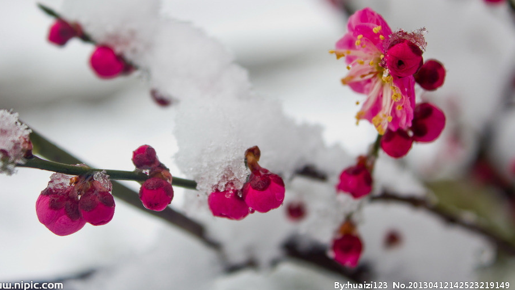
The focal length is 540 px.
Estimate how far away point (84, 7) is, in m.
0.134
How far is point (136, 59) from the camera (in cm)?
13.1
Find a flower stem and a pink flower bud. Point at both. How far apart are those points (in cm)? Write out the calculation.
Flower stem: at (84, 169), depth ≈ 9.7 cm
Pink flower bud: at (59, 211), depth ≈ 9.8 cm
Offset in the image plane ≈ 0.9 cm
Depth offset = 9.8 - 9.7 = 0.1 cm
Total distance = √(offset in the image plane² + depth offset²) = √(0.9² + 0.1²) = 0.9 cm
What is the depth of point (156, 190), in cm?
9.7
